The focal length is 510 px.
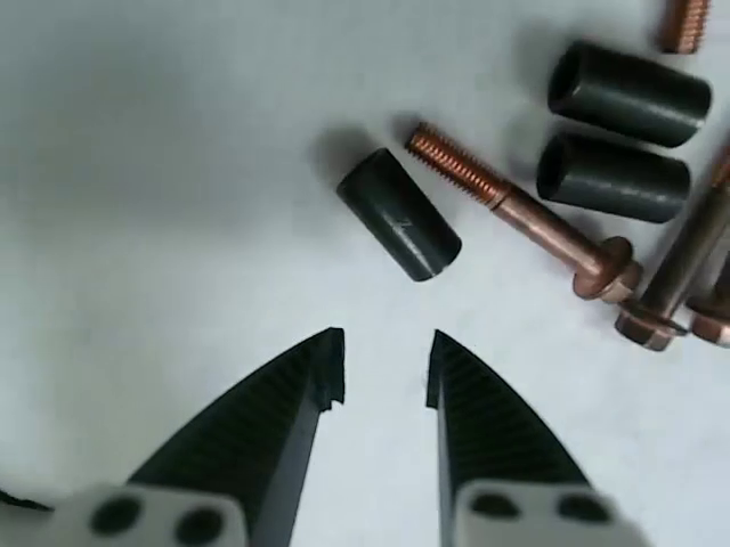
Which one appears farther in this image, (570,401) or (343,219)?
(570,401)

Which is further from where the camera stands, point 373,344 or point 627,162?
point 373,344

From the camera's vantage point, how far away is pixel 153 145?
0.139m

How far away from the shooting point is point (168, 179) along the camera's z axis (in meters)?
0.142

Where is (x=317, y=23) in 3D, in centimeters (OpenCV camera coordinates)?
(-1.5, -6.3, 12.9)

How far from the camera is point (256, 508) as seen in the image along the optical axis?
0.251ft

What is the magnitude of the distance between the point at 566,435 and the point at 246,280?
0.122m

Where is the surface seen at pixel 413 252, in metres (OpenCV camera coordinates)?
(0.010, -0.006, 0.136)

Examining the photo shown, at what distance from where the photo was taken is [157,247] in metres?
0.149

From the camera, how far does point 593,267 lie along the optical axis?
143 millimetres

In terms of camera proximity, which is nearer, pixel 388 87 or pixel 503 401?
pixel 503 401

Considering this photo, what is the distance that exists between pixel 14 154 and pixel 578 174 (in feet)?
0.488

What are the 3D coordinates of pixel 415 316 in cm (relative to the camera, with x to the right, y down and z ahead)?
(1.2, 1.3, 16.1)

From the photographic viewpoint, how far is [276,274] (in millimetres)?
154

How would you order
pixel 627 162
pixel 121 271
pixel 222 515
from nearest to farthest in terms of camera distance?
pixel 222 515
pixel 627 162
pixel 121 271

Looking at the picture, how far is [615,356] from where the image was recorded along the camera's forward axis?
16.9 cm

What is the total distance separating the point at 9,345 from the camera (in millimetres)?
160

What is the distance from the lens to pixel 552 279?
0.519 ft

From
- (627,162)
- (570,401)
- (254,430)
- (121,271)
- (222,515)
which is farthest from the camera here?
(570,401)

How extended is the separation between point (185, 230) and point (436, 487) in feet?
0.409

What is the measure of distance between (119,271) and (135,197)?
24 mm

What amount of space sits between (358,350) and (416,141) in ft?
0.225
